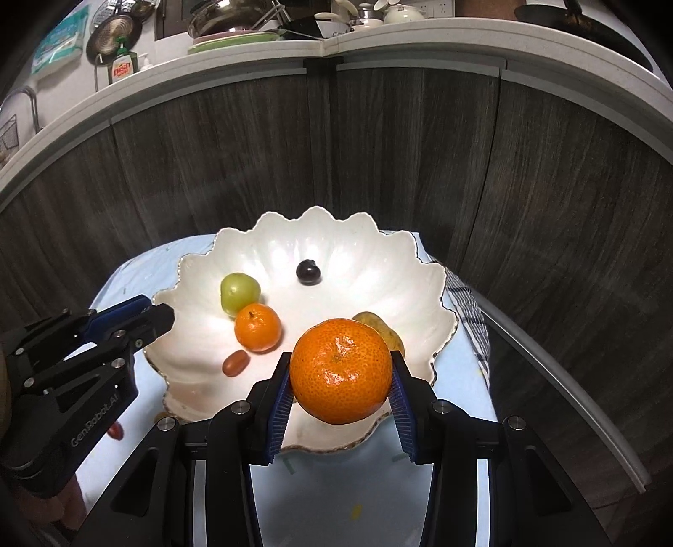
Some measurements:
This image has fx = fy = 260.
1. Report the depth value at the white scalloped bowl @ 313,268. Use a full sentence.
Relative to the camera, the white scalloped bowl @ 313,268 sits at a depth of 29.9cm.
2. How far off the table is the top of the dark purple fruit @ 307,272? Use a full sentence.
The top of the dark purple fruit @ 307,272 is 2.3cm above the table.
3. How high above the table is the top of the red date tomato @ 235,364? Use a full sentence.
Measured up from the table, the highest point of the red date tomato @ 235,364 is at 1.7cm.
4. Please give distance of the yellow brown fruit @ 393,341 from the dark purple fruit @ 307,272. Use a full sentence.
The 3D distance between the yellow brown fruit @ 393,341 and the dark purple fruit @ 307,272 comes to 14.2cm.
